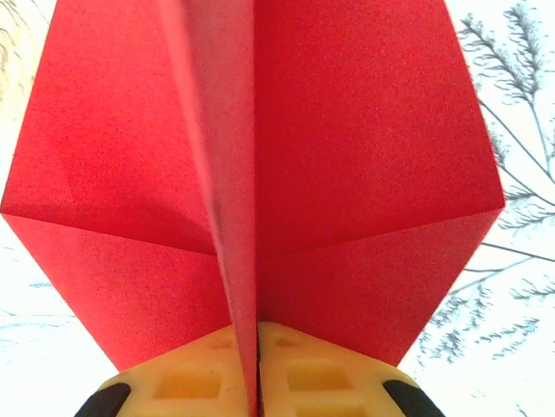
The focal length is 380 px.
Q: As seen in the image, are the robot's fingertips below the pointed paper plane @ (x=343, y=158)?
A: Yes.
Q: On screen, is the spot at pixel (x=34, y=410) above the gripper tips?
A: No.
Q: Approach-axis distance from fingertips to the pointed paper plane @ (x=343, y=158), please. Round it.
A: Roughly 1 centimetre ahead of the tips.
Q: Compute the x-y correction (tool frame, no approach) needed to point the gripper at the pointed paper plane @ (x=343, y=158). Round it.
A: Correction is 2 centimetres to the right and 4 centimetres up.
